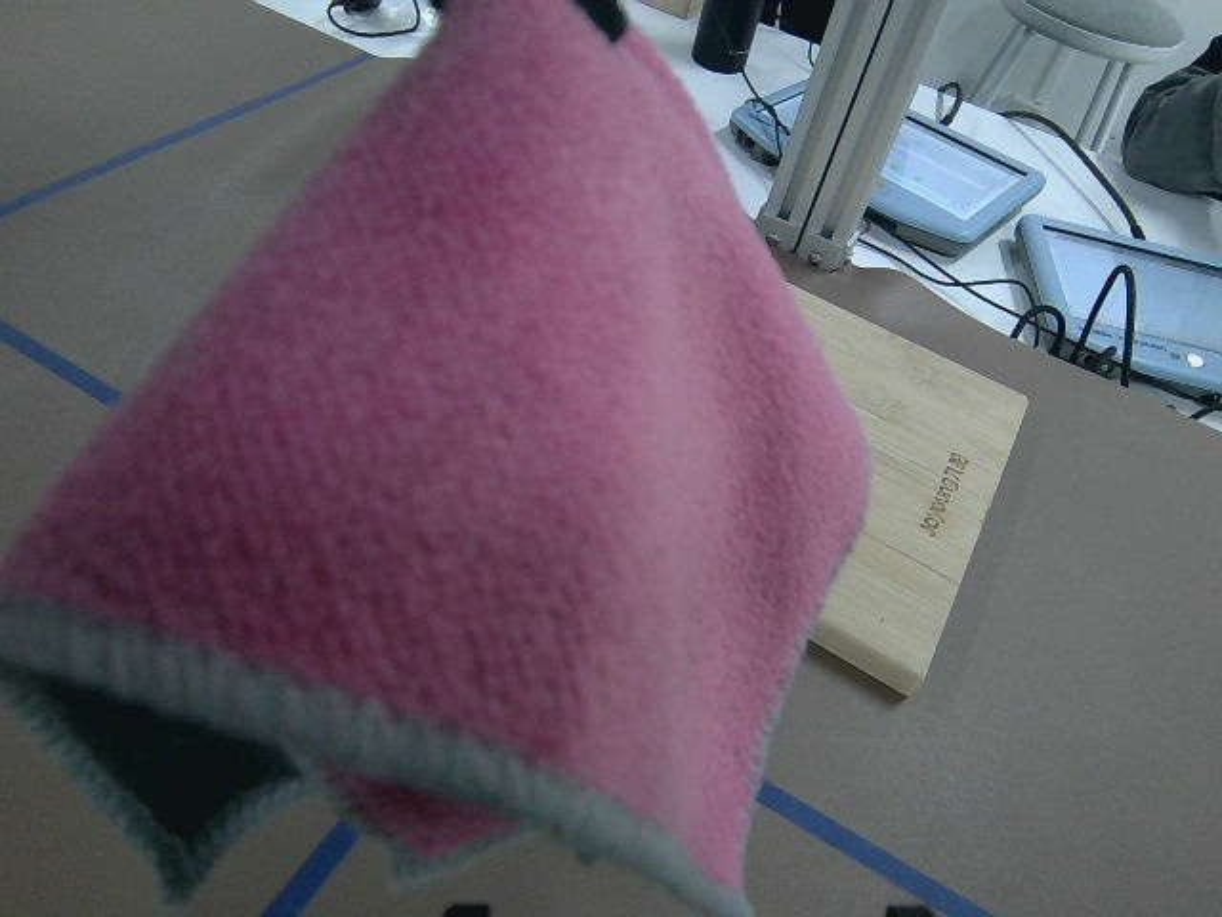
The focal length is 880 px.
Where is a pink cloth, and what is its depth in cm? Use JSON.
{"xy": [493, 467], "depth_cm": 10.8}
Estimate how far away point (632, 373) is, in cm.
12.4
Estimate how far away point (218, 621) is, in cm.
9.4
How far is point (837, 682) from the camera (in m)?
0.394
